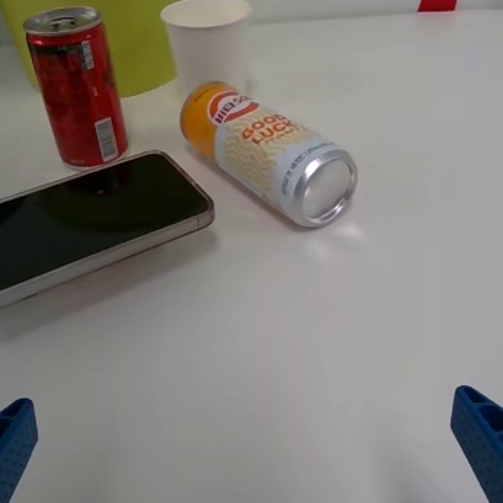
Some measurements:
> Please tell me whether the paper cup @ column 202, row 41 or the orange-and-white can is farther from the camera.
The paper cup
> Width across the orange-and-white can, please.
Approx. 50 millimeters
